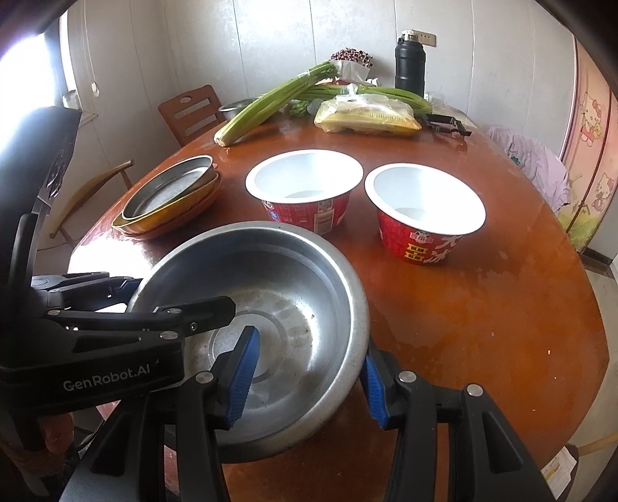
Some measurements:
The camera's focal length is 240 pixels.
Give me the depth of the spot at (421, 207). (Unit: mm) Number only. 226
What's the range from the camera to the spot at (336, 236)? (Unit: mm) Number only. 223
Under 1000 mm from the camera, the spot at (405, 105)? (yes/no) yes
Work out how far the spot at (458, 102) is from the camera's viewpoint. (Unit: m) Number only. 0.777
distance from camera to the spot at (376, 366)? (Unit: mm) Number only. 84
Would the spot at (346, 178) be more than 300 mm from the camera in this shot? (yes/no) no
